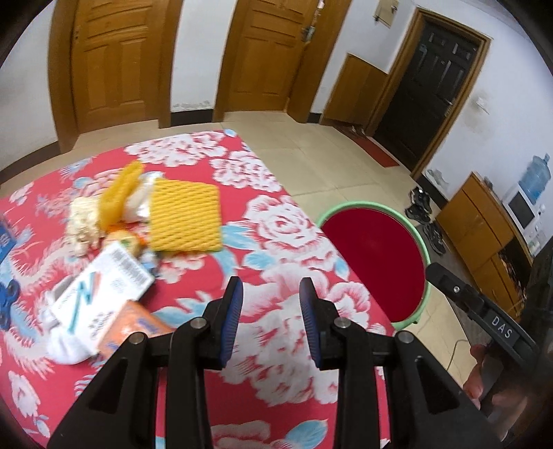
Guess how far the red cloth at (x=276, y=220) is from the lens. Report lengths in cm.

26.5cm

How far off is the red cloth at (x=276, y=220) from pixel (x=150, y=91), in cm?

172.3cm

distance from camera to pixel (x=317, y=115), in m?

2.002m

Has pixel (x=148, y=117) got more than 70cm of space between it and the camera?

yes

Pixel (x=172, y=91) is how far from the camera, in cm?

118.1cm

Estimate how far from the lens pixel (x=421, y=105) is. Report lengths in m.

1.659m

